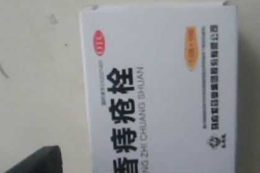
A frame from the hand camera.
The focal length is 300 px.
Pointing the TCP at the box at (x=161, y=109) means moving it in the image up.
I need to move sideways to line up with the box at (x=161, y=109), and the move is 2 mm left.
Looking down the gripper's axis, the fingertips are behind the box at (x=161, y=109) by 5 mm.
